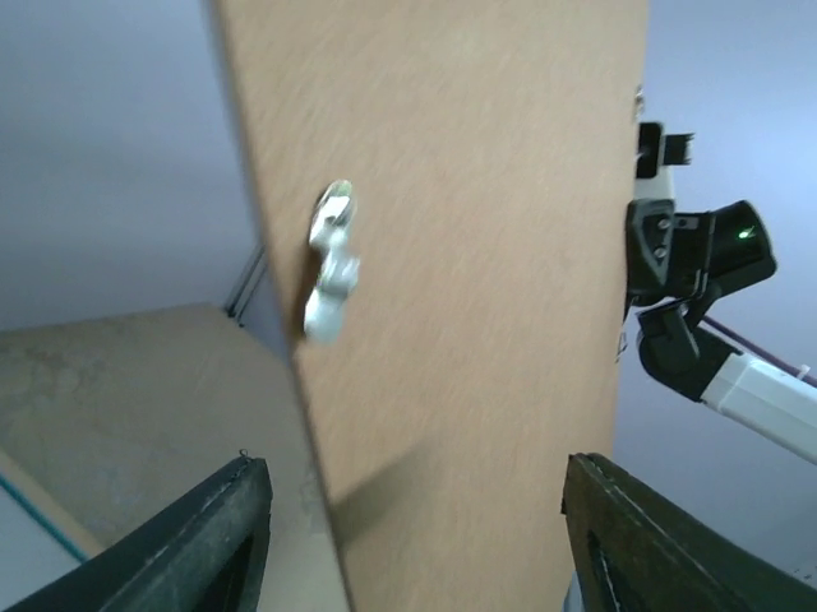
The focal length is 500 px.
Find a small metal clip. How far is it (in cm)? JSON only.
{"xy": [336, 283], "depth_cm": 8.0}
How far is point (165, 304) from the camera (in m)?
0.804
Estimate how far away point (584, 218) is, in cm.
22.3
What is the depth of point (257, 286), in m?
0.936
